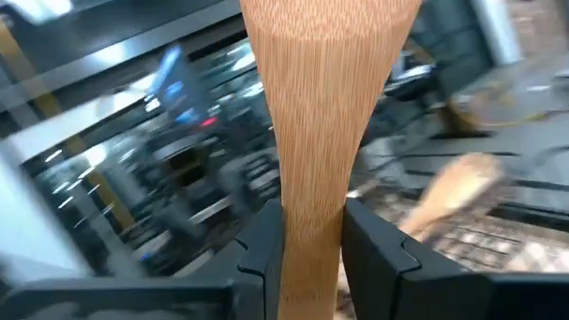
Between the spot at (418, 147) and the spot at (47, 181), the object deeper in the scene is the spot at (418, 147).
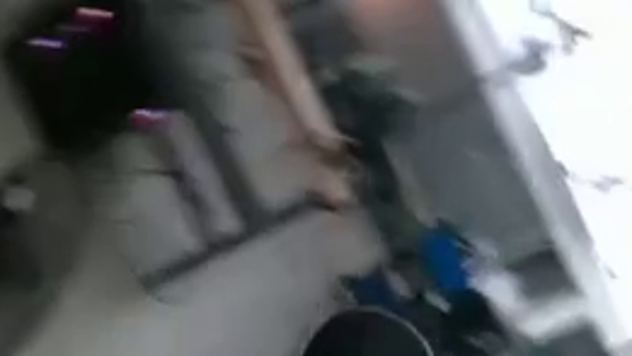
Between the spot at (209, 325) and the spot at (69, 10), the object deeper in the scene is the spot at (209, 325).
